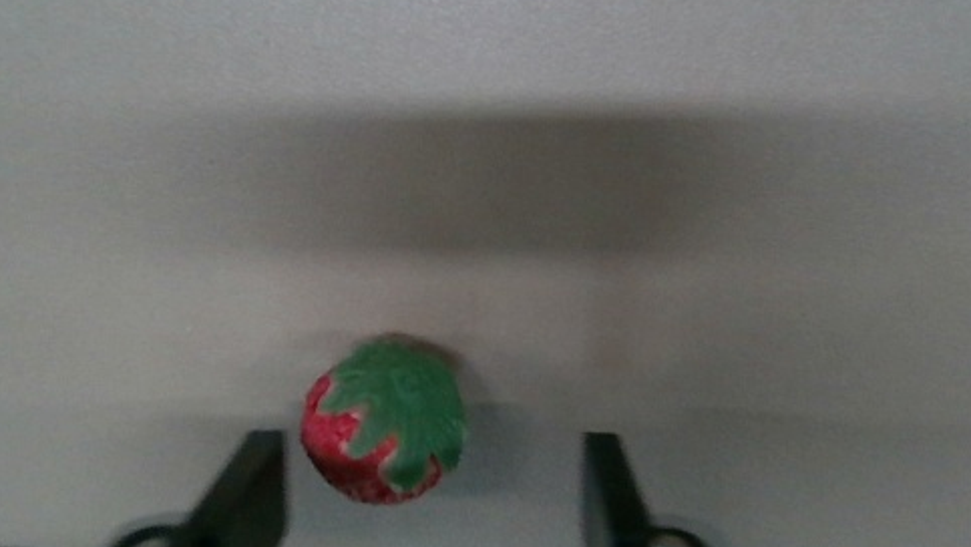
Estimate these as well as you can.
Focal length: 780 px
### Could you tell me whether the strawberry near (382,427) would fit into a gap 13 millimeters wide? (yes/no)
No.

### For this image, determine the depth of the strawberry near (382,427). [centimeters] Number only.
14.0

